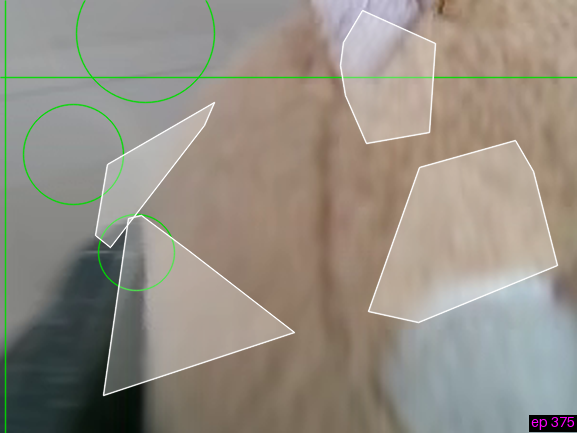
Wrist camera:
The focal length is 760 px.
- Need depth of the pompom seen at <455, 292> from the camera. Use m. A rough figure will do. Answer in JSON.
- {"estimate_m": 0.06}
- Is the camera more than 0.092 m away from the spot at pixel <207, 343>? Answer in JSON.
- {"estimate": false}
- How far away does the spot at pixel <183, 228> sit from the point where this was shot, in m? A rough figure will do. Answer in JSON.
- {"estimate_m": 0.07}
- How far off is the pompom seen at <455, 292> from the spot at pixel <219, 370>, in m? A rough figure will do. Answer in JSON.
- {"estimate_m": 0.02}
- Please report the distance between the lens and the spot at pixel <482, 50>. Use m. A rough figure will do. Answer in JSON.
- {"estimate_m": 0.06}
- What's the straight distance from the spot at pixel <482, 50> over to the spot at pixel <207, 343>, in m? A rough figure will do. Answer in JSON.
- {"estimate_m": 0.03}
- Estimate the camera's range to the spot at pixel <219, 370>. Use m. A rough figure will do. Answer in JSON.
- {"estimate_m": 0.06}
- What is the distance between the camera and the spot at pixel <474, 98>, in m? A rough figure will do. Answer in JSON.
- {"estimate_m": 0.06}
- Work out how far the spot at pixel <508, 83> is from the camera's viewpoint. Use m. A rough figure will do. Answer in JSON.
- {"estimate_m": 0.06}
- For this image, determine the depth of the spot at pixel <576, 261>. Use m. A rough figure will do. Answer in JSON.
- {"estimate_m": 0.06}
